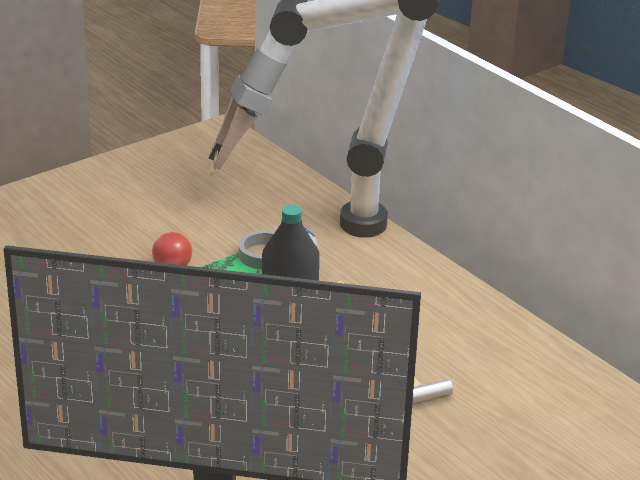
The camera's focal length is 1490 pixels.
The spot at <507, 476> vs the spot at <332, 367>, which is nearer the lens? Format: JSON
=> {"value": "spot at <332, 367>"}
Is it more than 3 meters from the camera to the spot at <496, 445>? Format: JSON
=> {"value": false}
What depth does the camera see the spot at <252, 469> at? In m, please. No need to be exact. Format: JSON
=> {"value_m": 2.0}
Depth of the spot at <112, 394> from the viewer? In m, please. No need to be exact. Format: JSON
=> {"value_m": 2.0}
